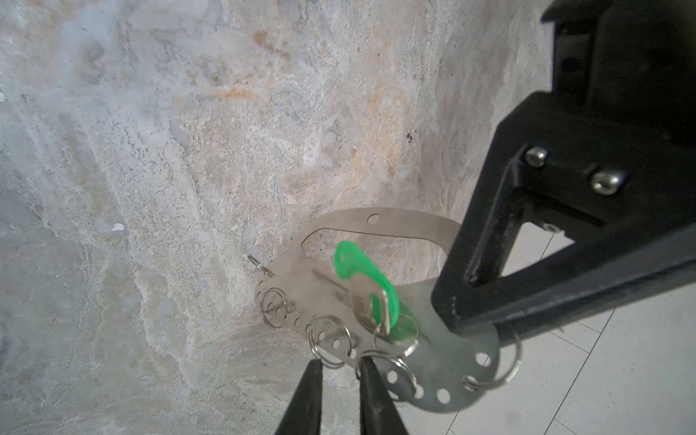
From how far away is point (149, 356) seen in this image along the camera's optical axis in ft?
0.713

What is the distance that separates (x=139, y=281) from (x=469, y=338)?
232 mm

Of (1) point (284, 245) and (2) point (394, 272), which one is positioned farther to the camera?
(2) point (394, 272)

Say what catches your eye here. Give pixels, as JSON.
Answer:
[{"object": "green-headed key", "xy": [361, 271]}, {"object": "keyring", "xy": [285, 304]}]

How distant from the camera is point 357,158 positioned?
0.889ft

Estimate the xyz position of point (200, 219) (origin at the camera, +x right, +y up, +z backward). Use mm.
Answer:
(-114, 12, -206)

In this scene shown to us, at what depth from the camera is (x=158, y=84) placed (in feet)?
0.545

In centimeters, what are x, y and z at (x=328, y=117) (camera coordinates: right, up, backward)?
(-0.8, 10.6, -23.8)

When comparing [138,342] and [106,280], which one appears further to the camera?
[138,342]

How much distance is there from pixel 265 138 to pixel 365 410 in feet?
0.664

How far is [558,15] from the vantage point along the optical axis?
0.077m

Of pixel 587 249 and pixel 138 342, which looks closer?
pixel 587 249

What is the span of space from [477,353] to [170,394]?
283 mm

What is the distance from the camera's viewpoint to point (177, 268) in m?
0.208

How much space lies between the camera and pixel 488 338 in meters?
0.086

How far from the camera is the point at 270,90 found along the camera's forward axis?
8.02 inches

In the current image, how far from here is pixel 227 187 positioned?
210 millimetres

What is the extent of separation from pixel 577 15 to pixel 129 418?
14.76 inches
